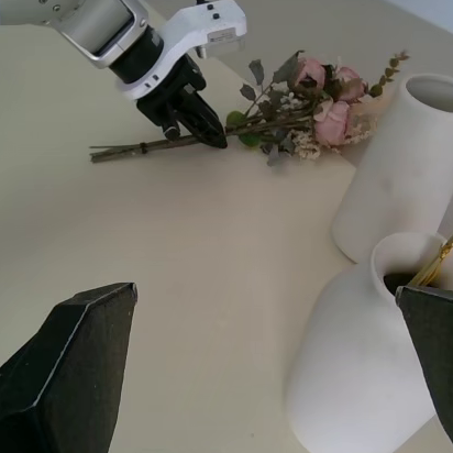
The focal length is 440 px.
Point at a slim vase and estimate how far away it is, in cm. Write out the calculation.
Position in the image: (401, 188)
Endpoints: (365, 151), (452, 191)
Apparent span = √((452 − 365)² + (191 − 151)²) = 96 px
Actual span ≈ 7.2 cm
Distance from the camera = focal length × actual span ÷ apparent span = 440 × 7.2 ÷ 96 = 33.0 cm
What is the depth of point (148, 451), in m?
0.261
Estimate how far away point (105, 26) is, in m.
0.323
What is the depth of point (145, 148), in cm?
45.5
